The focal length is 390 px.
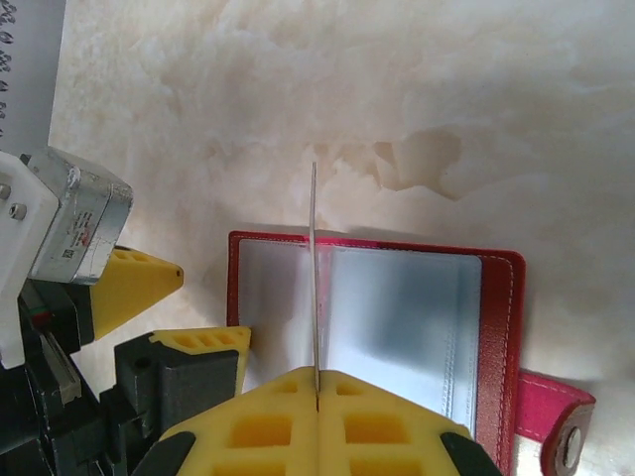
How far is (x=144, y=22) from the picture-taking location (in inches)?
12.93

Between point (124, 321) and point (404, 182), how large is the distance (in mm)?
188

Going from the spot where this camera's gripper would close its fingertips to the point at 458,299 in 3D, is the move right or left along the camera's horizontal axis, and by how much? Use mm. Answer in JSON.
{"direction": "right", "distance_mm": 52}

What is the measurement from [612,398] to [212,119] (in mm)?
248

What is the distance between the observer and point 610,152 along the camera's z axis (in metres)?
0.119

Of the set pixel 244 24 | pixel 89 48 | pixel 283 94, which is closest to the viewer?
pixel 283 94

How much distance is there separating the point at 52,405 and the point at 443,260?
15.2 centimetres

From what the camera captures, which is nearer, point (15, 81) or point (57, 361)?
point (57, 361)

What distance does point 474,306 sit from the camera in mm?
143

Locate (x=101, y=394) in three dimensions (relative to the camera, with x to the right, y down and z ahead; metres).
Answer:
(-0.086, 0.060, 0.154)

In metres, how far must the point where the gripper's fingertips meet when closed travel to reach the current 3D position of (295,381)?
0.013

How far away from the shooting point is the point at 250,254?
0.721ft

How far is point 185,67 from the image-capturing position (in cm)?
28.3

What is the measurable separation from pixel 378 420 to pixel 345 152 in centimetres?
13.7

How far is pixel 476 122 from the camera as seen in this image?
0.146m

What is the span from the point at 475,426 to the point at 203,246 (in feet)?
0.622

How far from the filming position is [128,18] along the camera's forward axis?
0.349m

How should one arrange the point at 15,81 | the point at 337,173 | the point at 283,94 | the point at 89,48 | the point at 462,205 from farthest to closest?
the point at 15,81
the point at 89,48
the point at 283,94
the point at 337,173
the point at 462,205

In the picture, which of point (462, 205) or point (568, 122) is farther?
point (462, 205)

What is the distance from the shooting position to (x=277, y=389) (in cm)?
8.0

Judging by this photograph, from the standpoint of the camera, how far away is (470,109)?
5.80 inches

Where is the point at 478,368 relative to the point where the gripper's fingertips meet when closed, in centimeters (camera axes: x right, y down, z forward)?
(5.8, 1.0, 4.7)

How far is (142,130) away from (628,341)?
1.113 ft

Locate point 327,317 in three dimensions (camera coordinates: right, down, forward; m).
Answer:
(0.005, 0.035, 0.183)

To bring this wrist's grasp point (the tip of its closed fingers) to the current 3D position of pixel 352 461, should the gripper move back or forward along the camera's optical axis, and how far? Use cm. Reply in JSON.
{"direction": "back", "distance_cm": 3.6}

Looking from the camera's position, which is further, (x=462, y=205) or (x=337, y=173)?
(x=337, y=173)

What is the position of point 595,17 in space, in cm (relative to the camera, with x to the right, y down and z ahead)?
(8.8, -7.1, 12.3)
